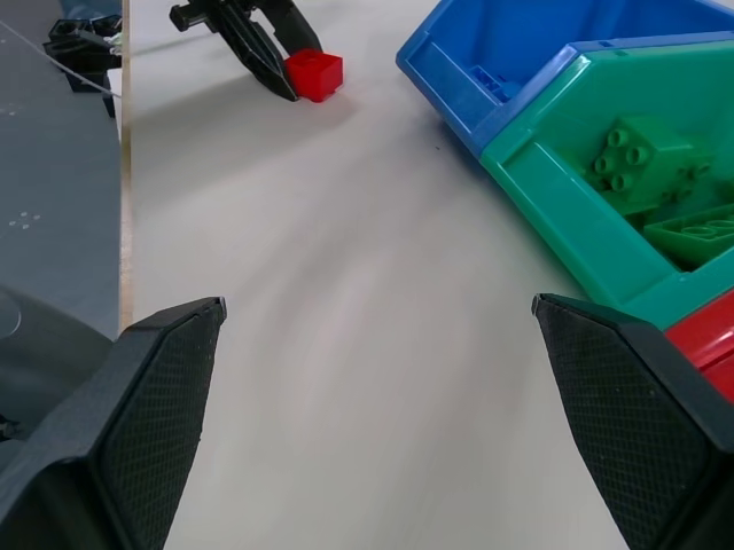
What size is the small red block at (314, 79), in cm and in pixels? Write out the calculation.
Real size ≈ 3.7 cm
Opposite edges: (314, 50), (314, 101)
Size in the image = 101 − 50 = 51 px
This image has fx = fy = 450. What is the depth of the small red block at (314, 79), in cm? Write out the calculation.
Depth = focal length × real size / size in the image = 450 × 3.7 / 51 = 32.6 cm
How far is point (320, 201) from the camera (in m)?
0.267
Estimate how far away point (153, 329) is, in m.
0.074
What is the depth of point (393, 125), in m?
0.321
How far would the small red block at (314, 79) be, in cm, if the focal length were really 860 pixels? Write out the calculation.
Depth = focal length × real size / size in the image = 860 × 3.7 / 51 = 62.4 cm
